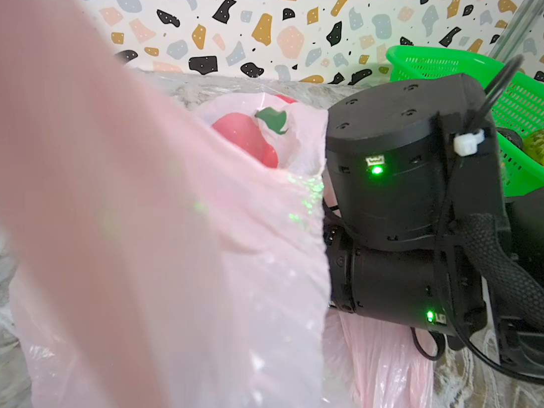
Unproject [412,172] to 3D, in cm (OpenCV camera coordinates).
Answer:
(5.7, -1.2, 14.9)

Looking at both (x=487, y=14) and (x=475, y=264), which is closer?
(x=475, y=264)

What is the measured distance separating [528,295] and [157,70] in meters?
0.593

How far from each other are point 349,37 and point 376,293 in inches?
24.67

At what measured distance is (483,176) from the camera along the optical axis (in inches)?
5.75

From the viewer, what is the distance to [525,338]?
15.7 centimetres

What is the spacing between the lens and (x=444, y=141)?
14.3cm

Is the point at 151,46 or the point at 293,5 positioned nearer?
the point at 151,46

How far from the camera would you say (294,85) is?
0.661 m

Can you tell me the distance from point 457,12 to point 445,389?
0.702 m

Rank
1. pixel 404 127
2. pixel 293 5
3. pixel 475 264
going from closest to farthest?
pixel 404 127
pixel 475 264
pixel 293 5

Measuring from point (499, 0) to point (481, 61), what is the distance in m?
0.154

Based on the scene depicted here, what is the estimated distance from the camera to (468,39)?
783 millimetres

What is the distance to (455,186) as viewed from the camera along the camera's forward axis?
150mm

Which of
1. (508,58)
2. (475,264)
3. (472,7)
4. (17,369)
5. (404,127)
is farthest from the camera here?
(508,58)

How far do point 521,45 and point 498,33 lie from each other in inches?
2.08

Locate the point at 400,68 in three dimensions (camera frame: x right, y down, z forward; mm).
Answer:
(206, -209, 577)

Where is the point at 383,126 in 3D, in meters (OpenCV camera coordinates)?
(0.046, -0.031, 0.147)

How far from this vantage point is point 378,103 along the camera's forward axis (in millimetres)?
166

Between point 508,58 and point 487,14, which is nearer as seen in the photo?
point 487,14

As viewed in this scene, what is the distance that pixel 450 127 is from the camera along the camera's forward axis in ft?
0.458

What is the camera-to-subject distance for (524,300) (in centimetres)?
15.4

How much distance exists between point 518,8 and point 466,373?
766mm
